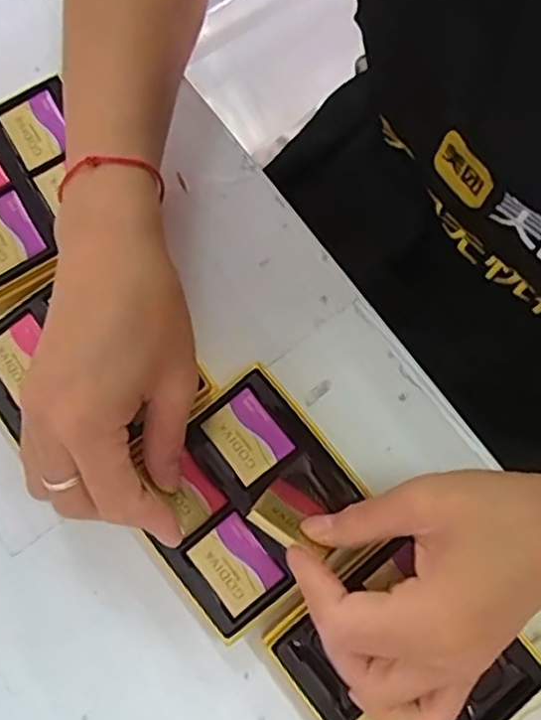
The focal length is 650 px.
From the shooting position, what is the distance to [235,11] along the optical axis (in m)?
0.497

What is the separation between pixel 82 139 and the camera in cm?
28.3

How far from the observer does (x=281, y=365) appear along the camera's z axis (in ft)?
1.161

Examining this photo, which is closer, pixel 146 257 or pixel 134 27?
pixel 146 257

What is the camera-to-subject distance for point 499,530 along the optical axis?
0.847 ft

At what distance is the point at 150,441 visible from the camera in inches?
11.27

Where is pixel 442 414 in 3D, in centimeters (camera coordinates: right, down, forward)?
(9.1, 2.9, 34.8)

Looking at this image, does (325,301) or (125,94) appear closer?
(125,94)

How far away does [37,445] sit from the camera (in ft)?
0.864

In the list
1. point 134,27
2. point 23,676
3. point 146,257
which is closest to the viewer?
point 146,257

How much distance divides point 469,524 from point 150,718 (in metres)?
0.194

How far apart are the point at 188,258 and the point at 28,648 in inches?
8.72

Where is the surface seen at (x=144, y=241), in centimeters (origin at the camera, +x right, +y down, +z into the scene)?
(-5.1, -4.8, 26.7)

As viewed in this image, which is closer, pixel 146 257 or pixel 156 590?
pixel 146 257

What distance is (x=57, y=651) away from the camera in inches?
13.29

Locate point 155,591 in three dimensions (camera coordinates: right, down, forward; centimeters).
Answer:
(-6.0, 12.0, 34.0)

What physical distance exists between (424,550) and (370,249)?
0.236 metres

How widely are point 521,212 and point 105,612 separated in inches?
11.11

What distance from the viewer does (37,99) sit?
358 millimetres

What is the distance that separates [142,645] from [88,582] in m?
0.042

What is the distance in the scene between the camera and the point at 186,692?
332mm

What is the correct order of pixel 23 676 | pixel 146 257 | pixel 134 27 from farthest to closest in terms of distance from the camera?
pixel 23 676 → pixel 134 27 → pixel 146 257

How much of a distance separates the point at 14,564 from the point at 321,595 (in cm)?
17.4
